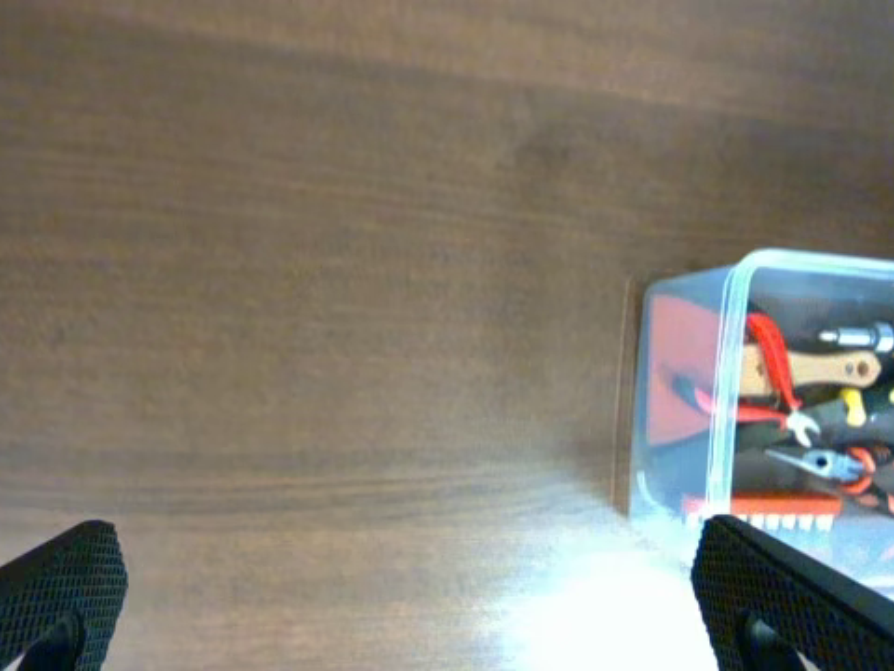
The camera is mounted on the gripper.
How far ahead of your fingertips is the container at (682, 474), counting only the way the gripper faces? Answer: 212 mm
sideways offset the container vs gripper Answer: 159 mm to the right
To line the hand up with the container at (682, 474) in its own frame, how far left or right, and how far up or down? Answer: 159 mm to the right, 156 mm down
